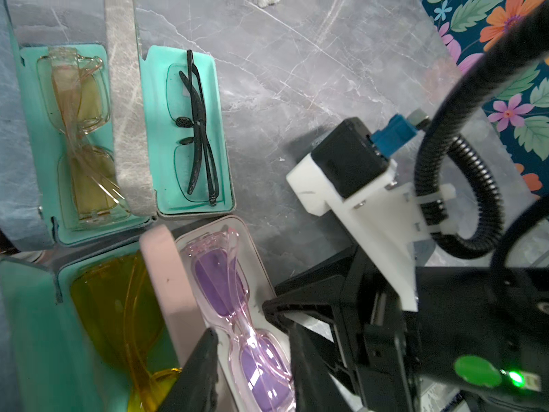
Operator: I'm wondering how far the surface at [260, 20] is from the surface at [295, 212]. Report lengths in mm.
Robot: 251 mm
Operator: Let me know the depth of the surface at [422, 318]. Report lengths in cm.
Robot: 11.8 cm
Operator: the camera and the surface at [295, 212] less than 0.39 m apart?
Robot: Yes
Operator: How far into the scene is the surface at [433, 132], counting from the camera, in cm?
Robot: 9.8 cm
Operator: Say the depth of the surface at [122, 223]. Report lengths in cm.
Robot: 16.8 cm
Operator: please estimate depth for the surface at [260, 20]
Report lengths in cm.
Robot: 30.8 cm
